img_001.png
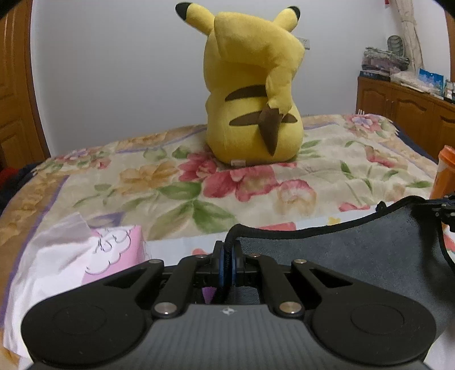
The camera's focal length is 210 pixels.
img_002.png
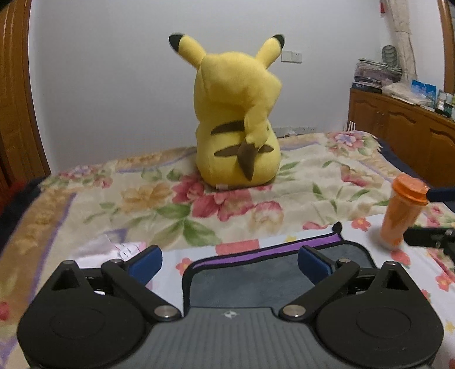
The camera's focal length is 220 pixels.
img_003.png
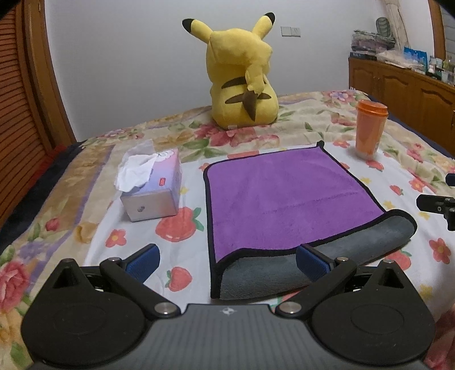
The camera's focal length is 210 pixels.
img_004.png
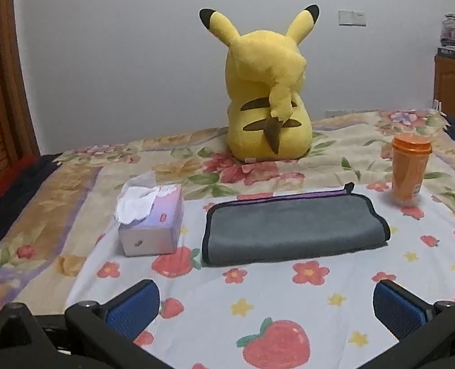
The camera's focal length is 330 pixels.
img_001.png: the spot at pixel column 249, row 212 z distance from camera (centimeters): 34.0
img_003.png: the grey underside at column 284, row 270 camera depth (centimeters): 22.2
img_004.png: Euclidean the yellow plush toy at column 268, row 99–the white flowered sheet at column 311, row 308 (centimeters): 60.4
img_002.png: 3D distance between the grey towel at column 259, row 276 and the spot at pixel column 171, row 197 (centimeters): 34.1
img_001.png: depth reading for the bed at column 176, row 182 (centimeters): 42.9
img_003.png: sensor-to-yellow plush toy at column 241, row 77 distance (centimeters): 60.8
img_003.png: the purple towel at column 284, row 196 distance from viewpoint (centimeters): 35.7
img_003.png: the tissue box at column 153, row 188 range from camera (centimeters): 32.7
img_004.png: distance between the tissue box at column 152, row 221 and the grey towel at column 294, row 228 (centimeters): 23.5
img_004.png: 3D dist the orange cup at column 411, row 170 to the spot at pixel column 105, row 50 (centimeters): 172.0
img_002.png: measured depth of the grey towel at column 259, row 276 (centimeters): 29.9
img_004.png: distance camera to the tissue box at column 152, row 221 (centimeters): 52.8
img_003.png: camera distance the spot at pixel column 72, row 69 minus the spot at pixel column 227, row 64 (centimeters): 54.5
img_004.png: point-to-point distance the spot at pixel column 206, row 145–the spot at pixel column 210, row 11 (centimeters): 43.6
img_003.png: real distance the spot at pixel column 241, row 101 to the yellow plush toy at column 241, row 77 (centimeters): 8.7
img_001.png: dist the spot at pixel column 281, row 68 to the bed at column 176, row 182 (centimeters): 31.4
